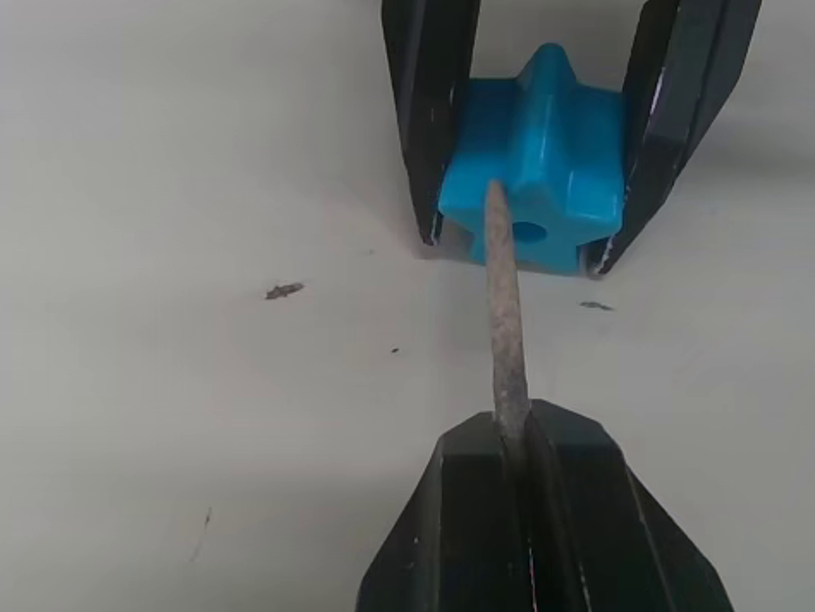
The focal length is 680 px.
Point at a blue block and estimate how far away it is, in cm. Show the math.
Pixel: (542, 133)
Opposite edges: (523, 261), (552, 44)
Apparent size = sqrt((552 - 523)**2 + (261 - 44)**2) = 219 px
Actual size ~ 4.0 cm
Distance = focal length * actual size / apparent size = 680 * 4.0 / 219 = 12.4 cm
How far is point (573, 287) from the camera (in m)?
0.13
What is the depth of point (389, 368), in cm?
12.7
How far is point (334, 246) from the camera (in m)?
0.14
